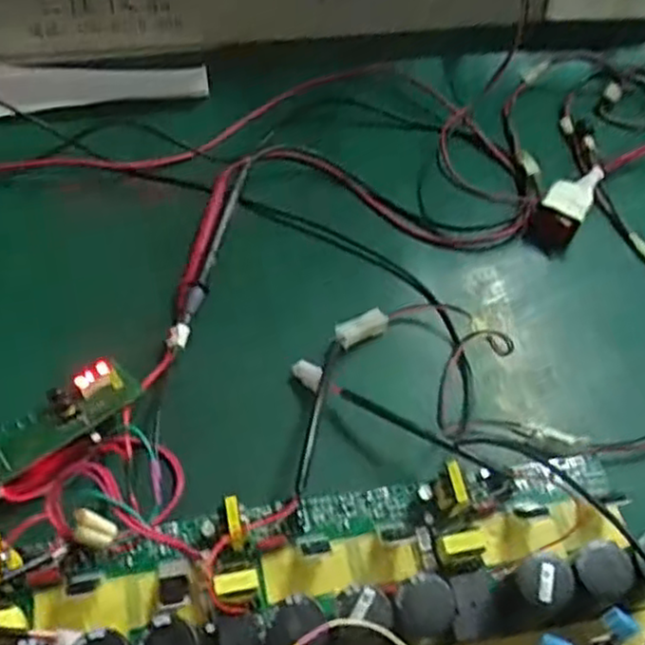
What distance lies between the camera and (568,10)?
603mm

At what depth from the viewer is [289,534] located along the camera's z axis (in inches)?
15.75

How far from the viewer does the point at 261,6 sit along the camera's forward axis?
57.1 cm

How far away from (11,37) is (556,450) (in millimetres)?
489

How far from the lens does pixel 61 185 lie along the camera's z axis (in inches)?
21.93

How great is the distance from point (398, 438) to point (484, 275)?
0.151 m

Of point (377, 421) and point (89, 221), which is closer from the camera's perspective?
point (377, 421)

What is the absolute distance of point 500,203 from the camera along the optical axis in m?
0.540

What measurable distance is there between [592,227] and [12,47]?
0.448 meters

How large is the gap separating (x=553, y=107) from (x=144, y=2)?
1.071 ft

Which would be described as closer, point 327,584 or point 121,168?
point 327,584

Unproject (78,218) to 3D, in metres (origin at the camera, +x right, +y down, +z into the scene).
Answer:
(-0.183, -0.078, 0.553)

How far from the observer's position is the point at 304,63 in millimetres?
593

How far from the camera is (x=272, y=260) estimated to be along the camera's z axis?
0.489 metres

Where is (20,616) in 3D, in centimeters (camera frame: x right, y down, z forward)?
(-15.0, 14.6, 35.4)

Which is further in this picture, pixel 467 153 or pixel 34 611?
pixel 467 153

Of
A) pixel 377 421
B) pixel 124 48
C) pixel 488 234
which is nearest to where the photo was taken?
pixel 377 421

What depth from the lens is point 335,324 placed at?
1.536ft

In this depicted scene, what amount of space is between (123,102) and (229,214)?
0.521 feet

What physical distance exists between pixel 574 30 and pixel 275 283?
1.293 feet

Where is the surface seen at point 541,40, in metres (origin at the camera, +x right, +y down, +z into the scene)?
(0.201, -0.258, 0.693)

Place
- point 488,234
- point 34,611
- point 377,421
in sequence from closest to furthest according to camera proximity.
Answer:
point 34,611 < point 377,421 < point 488,234

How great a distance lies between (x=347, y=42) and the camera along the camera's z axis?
58.9 cm
